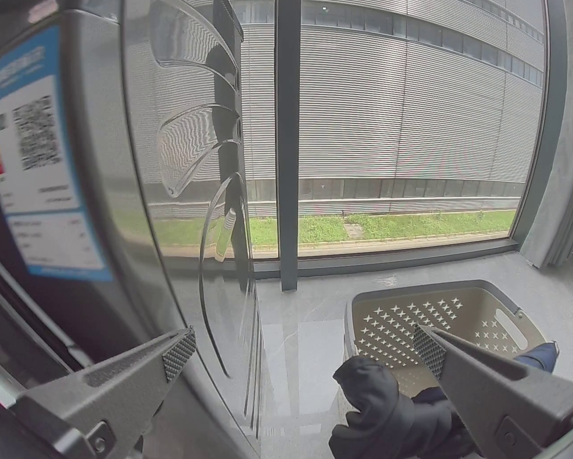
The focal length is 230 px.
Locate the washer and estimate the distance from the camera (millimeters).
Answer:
(96, 141), 72 millimeters

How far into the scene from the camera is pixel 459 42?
2.070 ft

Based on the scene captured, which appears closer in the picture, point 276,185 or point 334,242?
point 276,185

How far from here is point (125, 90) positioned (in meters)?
0.083

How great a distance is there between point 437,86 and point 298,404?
48.28 inches

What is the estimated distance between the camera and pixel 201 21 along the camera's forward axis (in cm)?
15.4

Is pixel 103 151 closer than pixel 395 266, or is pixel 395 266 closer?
pixel 103 151

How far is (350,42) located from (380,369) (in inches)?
37.50

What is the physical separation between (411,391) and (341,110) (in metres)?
0.951

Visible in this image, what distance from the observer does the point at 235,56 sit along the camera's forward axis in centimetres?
30.8

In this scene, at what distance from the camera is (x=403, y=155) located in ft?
2.871

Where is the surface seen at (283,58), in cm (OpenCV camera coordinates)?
(-1.4, -49.1, 56.7)

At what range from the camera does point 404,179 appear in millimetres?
928

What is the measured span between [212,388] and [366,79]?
0.959 metres

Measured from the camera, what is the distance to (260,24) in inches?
23.07

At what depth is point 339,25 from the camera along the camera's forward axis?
24.69 inches

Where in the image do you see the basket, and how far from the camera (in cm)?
(451, 301), 45.6 cm

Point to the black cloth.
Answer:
(380, 426)

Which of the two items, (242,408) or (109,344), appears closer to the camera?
(109,344)

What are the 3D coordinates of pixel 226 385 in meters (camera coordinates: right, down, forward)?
(-0.072, 0.186, 0.243)
